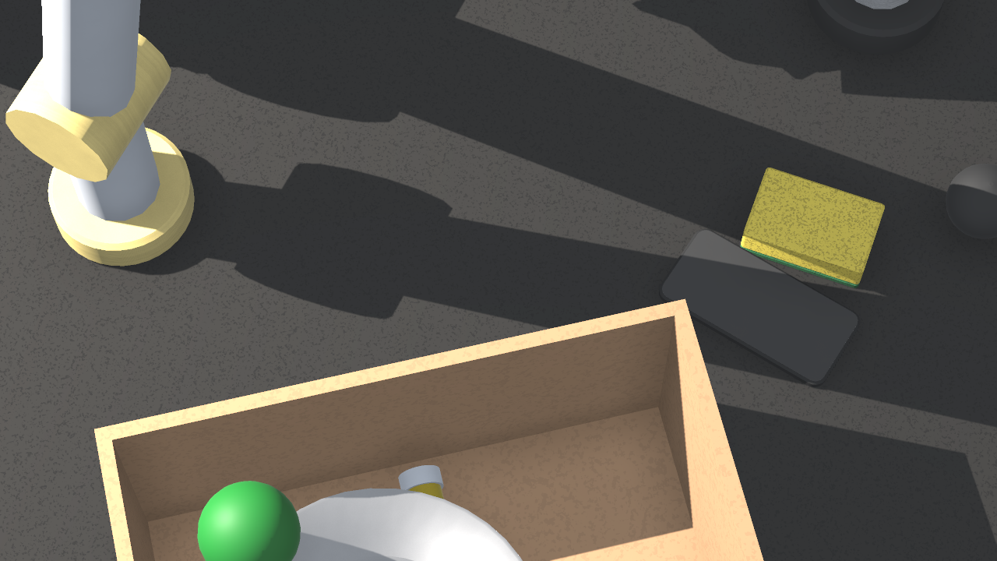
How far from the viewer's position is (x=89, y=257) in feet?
5.603

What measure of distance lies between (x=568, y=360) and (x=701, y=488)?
12.9 centimetres

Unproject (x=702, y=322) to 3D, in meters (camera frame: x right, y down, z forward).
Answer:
(0.153, 0.031, 1.690)

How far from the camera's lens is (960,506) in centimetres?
163.6

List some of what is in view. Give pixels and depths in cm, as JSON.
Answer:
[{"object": "sponge", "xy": [812, 227], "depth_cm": 169.4}]

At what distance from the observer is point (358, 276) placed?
1.711 m

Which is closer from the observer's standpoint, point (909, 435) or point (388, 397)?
point (388, 397)

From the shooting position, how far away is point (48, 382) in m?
1.675

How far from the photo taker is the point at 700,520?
1586mm

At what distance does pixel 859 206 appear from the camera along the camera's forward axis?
1.702 metres

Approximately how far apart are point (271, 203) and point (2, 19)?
0.275 m

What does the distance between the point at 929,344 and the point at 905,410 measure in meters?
0.057

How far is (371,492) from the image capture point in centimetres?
154.9

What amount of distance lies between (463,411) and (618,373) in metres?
0.111

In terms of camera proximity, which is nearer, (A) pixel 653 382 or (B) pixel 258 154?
(A) pixel 653 382

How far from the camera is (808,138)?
5.777 ft

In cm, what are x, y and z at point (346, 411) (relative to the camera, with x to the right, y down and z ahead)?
(-10.3, 8.8, 152.7)

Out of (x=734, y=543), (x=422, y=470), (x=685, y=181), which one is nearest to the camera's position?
(x=734, y=543)
